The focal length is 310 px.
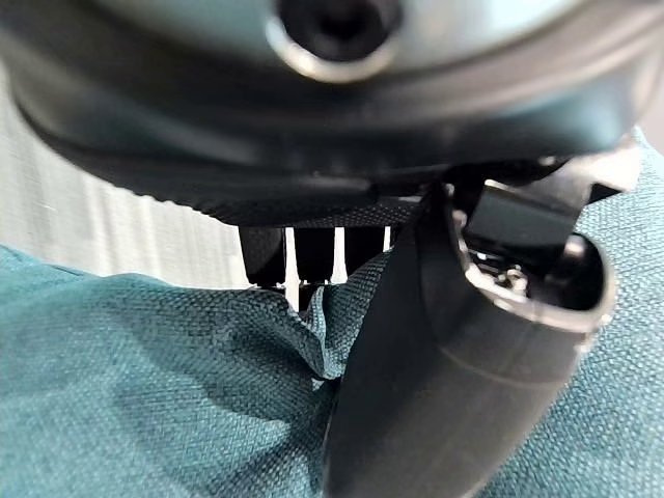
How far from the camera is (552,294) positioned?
0.204 ft

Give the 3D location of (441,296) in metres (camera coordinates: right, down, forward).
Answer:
(0.018, 0.007, 0.058)

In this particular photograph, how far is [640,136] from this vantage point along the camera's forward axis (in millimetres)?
113

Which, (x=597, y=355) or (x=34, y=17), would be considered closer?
(x=34, y=17)

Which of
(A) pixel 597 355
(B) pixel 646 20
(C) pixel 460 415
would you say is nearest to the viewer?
(B) pixel 646 20

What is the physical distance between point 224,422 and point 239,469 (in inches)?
0.45

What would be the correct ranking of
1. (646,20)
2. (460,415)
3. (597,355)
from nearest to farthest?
(646,20) → (460,415) → (597,355)

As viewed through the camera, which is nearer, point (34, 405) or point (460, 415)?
point (460, 415)

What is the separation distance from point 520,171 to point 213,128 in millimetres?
56

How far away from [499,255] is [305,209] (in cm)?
4.6

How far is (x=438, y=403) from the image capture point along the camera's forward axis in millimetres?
63

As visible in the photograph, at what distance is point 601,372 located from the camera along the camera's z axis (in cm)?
8.6

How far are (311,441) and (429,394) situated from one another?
0.120 feet

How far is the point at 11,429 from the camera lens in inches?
3.51

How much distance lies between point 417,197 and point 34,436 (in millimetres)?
125

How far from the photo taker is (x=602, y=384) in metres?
0.085

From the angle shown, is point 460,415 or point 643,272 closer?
point 460,415

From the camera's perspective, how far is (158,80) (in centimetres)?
4.8

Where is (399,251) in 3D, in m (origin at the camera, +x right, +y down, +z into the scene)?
(0.012, -0.002, 0.069)

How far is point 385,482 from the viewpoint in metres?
0.072

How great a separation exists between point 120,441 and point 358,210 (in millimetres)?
88

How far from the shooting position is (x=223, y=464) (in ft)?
0.254

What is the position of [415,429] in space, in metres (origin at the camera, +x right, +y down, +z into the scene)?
(0.014, 0.035, 0.066)
